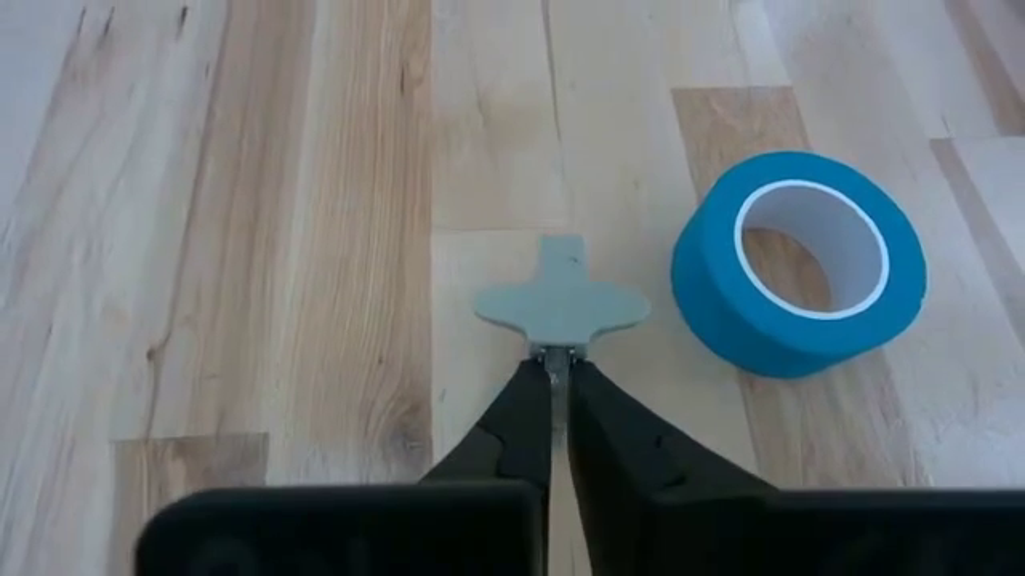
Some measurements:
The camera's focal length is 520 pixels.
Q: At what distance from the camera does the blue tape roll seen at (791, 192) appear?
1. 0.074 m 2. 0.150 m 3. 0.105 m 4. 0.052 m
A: 2.
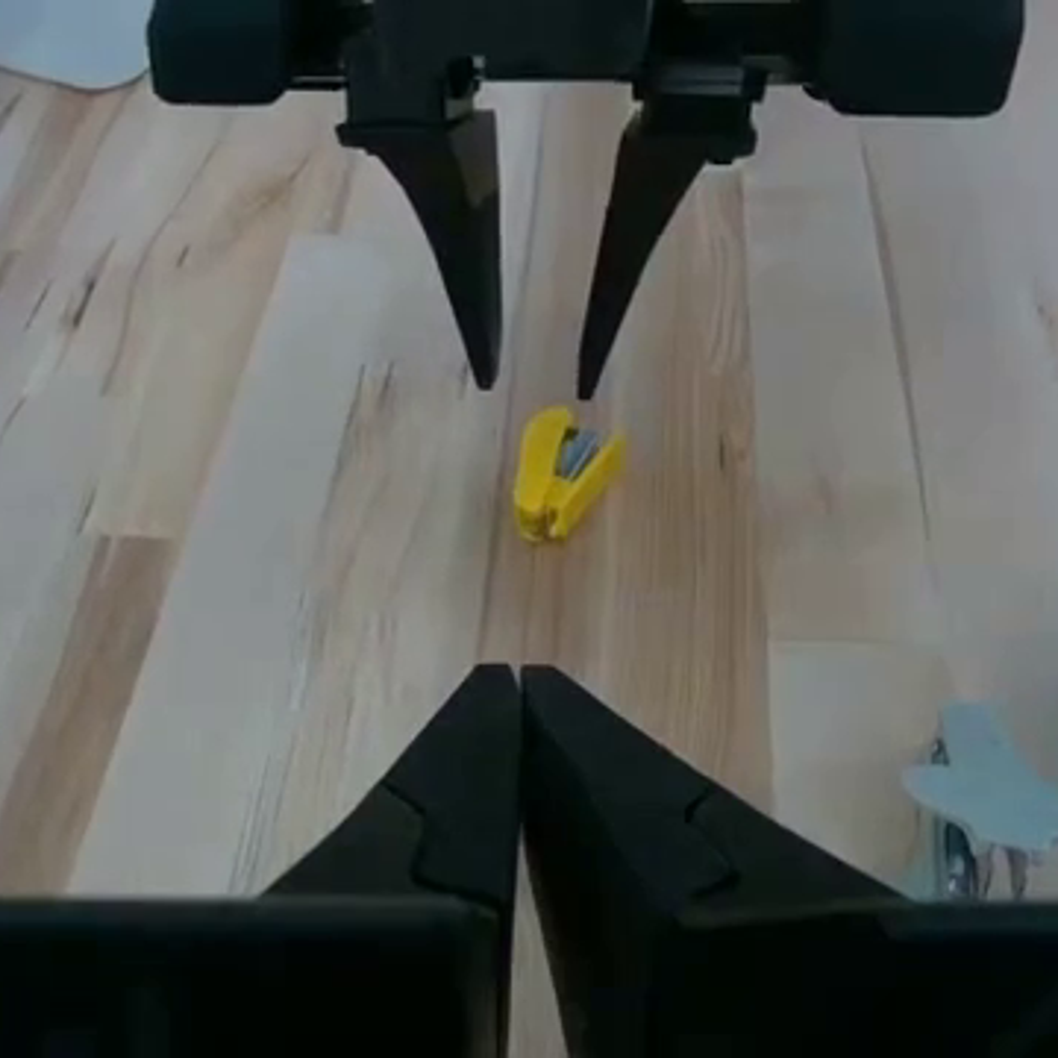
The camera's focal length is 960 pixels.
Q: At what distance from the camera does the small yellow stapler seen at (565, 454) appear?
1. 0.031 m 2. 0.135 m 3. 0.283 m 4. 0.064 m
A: 3.
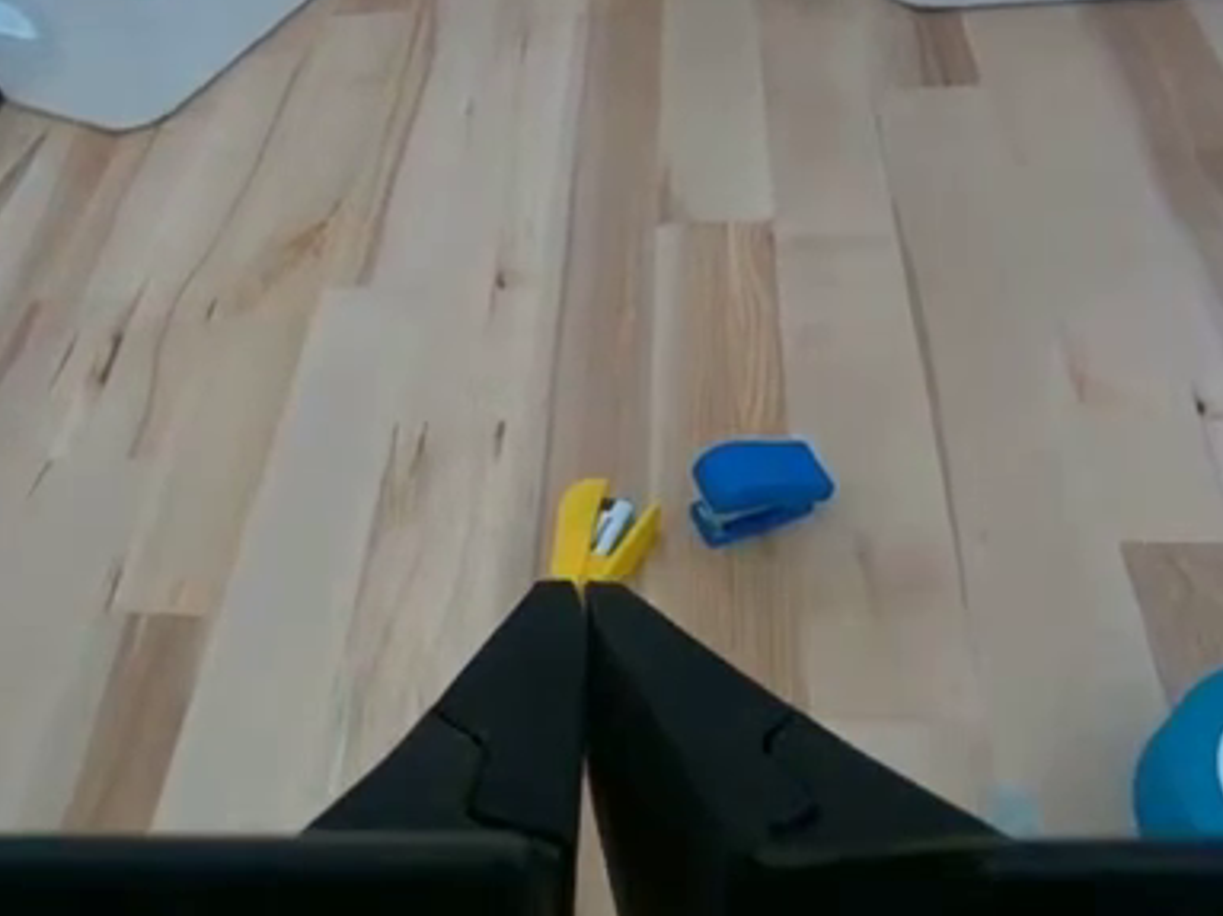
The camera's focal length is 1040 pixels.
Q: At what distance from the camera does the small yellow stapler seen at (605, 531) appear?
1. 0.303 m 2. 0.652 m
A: 1.
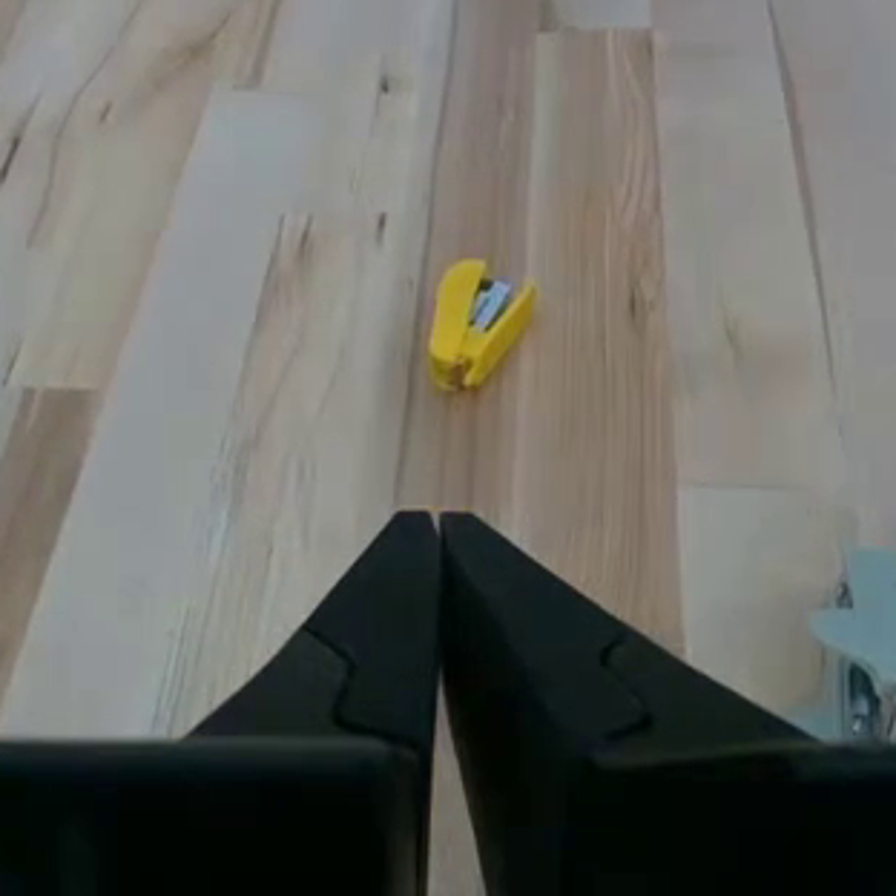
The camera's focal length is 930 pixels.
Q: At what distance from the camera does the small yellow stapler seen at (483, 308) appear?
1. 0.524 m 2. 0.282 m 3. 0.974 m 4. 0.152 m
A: 2.
